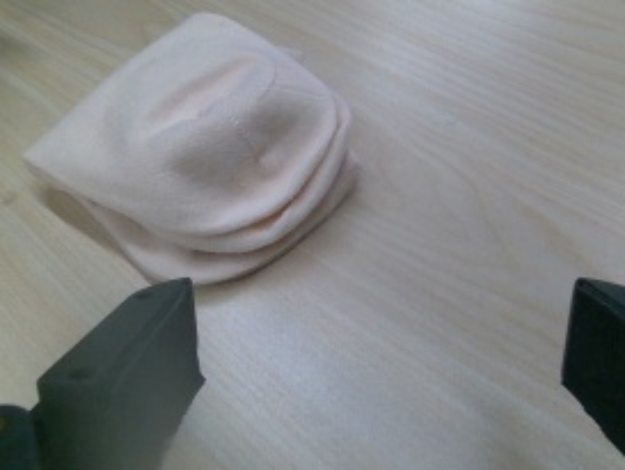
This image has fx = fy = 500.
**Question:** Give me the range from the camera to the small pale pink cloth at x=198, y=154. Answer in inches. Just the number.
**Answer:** 5

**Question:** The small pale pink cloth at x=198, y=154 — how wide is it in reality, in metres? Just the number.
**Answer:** 0.08

